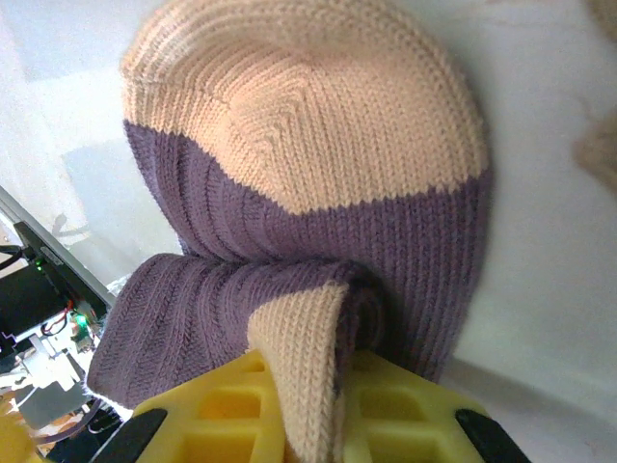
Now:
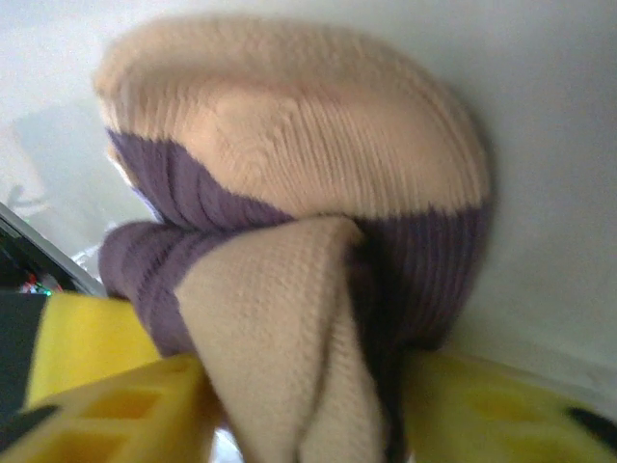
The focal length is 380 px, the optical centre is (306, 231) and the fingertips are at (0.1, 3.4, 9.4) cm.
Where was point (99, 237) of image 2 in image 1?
[131, 267]
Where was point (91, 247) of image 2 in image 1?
[123, 276]
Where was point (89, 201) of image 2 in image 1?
[124, 231]
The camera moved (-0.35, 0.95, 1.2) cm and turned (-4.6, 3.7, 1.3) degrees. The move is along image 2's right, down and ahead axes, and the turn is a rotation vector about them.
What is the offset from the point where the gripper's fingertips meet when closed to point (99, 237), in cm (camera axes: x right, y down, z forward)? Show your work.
In image 1: (131, 267)
Lens distortion: small
Without the rotation = (131, 267) rotated by (4.6, -3.7, -1.3) degrees = (102, 241)
Parallax in y = 241 − 237 = 4 px, too small to triangulate
Depth by eye ≈ 20.7 cm
Right of the camera = (x − centre x) × depth / focal length = (99 − 306) × 20.7 / 380 = -11.3 cm
Down from the camera = (y − centre y) × depth / focal length = (237 − 231) × 20.7 / 380 = 0.3 cm
Offset = (right, down, depth) − fingertips = (-11.3, 0.3, 20.7) − (0.1, 3.4, 9.4) = (-11.4, -3.1, 11.3) cm
Would the fingertips close on that exact spot? no
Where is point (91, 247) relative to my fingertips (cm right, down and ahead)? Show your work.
In image 1: (123, 276)
Lens distortion: small
Without the rotation = (123, 276) rotated by (4.6, -3.7, -1.3) degrees = (94, 251)
Parallax in y = 251 − 247 = 4 px, too small to triangulate
Depth by eye ≈ 23.1 cm
Right of the camera = (x − centre x) × depth / focal length = (91 − 306) × 23.1 / 380 = -13.1 cm
Down from the camera = (y − centre y) × depth / focal length = (247 − 231) × 23.1 / 380 = 1.0 cm
Offset = (right, down, depth) − fingertips = (-13.1, 1.0, 23.1) − (0.1, 3.4, 9.4) = (-13.2, -2.4, 13.7) cm
Would the fingertips close on that exact spot? no
